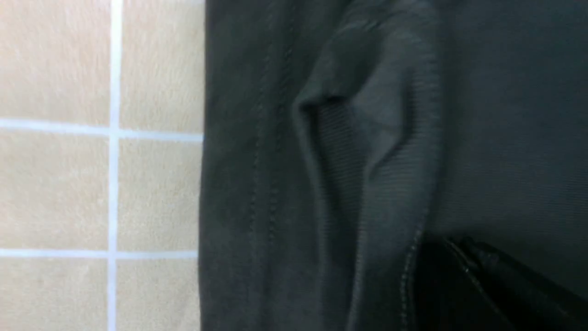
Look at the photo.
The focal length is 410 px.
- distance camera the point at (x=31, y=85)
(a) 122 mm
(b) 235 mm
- (a) 122 mm
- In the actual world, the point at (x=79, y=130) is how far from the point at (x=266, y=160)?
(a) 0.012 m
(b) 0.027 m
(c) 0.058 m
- (c) 0.058 m
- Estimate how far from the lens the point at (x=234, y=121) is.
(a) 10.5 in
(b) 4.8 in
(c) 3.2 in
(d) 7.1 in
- (b) 4.8 in
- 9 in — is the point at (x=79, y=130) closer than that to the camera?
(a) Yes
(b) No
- (a) Yes
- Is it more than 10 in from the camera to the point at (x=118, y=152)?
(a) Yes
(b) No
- (b) No
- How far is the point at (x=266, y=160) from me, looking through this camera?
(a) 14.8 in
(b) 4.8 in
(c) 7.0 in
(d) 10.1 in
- (b) 4.8 in
